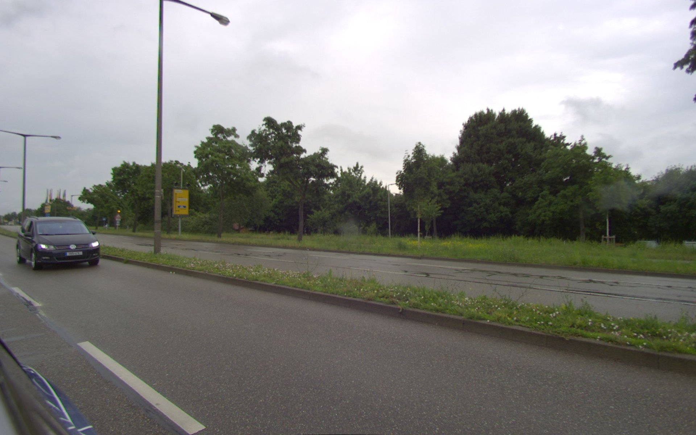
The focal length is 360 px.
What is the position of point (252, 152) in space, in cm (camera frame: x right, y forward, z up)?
(-658, 2651, 451)

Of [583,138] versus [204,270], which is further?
[583,138]

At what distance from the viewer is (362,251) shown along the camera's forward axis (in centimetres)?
2153

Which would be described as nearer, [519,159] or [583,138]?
[583,138]

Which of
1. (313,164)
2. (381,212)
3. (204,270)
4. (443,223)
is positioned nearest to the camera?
(204,270)

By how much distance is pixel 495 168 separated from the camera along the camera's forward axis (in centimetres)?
3847

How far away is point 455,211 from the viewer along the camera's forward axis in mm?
40612

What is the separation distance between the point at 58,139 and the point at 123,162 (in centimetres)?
1216

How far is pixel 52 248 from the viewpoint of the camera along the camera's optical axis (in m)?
12.5

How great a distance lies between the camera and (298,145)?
2600 cm

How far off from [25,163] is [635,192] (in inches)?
2220

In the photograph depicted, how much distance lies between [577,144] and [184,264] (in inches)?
1366

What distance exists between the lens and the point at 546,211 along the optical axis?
3183 cm

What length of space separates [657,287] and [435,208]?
2189 cm

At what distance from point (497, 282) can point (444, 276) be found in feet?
5.37

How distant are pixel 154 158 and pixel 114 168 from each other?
44.2 m

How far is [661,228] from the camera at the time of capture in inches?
1253

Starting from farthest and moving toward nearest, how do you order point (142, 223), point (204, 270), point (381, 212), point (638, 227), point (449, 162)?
point (142, 223), point (381, 212), point (449, 162), point (638, 227), point (204, 270)

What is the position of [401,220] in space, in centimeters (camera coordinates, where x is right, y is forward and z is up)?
(826, 5032, -55)

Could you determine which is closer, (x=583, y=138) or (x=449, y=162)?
(x=583, y=138)

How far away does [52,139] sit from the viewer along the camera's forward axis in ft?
123

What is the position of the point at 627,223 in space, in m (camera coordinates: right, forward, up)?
(26.92, 34.17, -0.67)

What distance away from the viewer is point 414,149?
2066cm
